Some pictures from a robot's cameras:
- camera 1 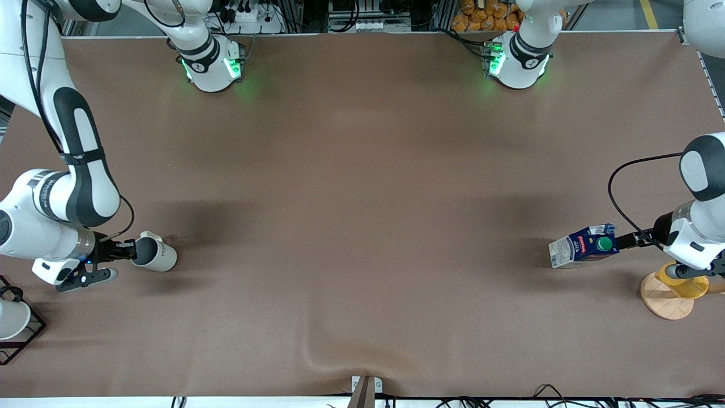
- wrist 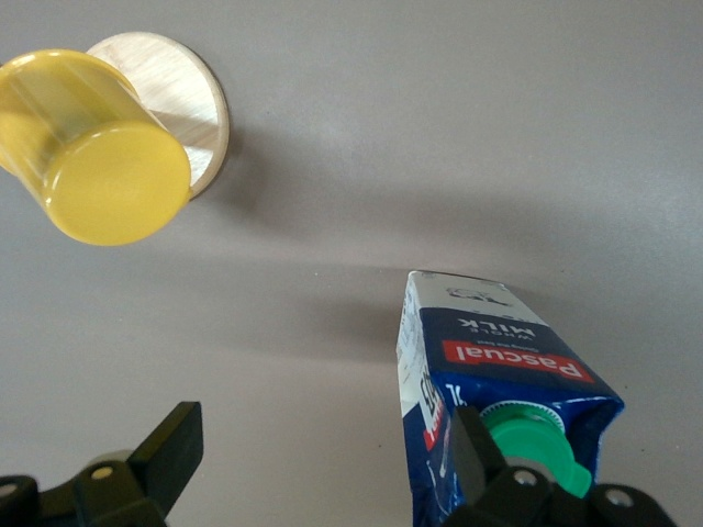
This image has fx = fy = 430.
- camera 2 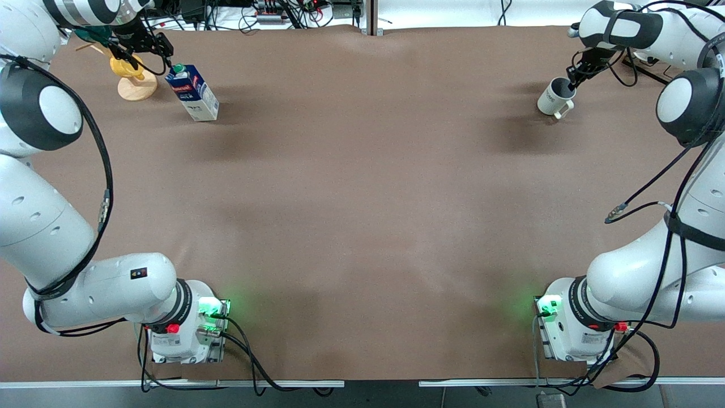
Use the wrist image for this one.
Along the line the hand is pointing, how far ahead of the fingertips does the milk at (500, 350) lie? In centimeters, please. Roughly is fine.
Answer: 2 cm more.
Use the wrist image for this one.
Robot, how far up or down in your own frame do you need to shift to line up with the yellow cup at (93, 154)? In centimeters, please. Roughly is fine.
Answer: Estimate: 11 cm up.
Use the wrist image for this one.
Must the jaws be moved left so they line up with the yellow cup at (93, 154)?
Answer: yes
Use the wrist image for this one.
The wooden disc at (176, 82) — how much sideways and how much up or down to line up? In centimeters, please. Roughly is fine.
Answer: Jog 13 cm left and 19 cm up.
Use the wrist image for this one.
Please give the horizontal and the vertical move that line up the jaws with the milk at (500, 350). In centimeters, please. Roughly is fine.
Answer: Correction is 7 cm right and 3 cm up.
